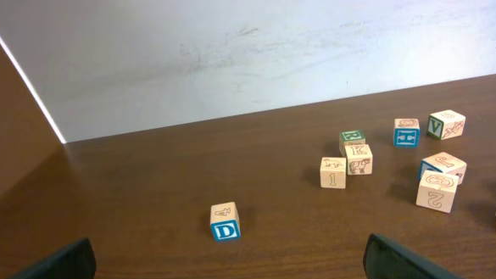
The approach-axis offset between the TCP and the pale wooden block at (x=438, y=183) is 170 mm.
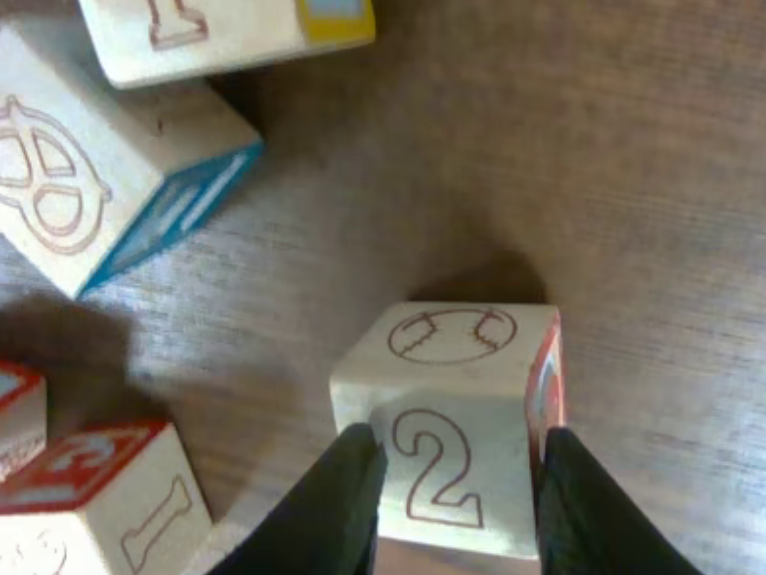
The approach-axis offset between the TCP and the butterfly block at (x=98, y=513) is 13 mm.
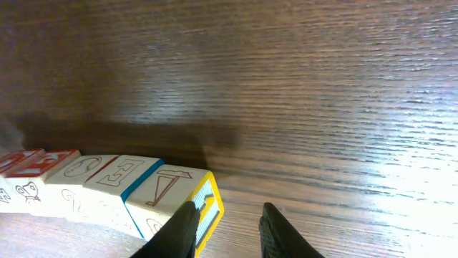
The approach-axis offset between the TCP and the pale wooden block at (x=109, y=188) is 22 mm.
